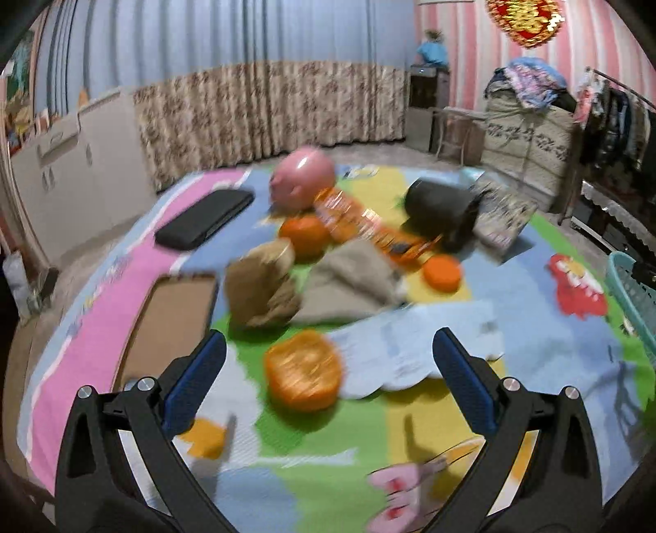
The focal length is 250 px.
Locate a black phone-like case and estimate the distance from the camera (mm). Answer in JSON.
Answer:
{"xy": [205, 217], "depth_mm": 299}

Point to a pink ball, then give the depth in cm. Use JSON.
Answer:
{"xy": [303, 180], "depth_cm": 29.4}

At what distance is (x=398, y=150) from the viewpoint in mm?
2485

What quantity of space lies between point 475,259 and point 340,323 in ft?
0.563

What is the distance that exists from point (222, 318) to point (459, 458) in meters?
0.196

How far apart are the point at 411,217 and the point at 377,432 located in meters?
0.220

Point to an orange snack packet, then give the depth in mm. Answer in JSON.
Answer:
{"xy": [361, 222], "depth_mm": 275}

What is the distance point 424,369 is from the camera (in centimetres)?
13.4

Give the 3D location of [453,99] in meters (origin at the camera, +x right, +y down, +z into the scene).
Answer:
(1.405, -1.797, 2.153)

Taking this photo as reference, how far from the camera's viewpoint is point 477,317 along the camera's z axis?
0.172m

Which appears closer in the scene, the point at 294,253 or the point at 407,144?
the point at 294,253

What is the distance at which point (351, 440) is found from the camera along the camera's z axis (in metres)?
0.117

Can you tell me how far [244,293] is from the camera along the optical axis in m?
0.162

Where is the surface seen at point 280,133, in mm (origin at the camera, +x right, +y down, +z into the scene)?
(-448, -1200, 2142)

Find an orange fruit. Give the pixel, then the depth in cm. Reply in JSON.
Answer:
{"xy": [303, 376], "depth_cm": 12.2}

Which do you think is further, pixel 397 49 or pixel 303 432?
pixel 397 49

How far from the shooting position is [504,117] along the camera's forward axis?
1433 mm

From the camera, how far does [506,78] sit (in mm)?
1245

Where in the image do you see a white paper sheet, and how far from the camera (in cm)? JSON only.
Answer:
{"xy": [417, 348], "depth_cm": 14.4}

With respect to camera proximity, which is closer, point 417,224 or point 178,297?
point 178,297

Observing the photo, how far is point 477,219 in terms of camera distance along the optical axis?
0.271 metres

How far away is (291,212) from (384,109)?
9.160 feet

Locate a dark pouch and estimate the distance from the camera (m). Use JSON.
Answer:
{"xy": [438, 209], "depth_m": 0.238}
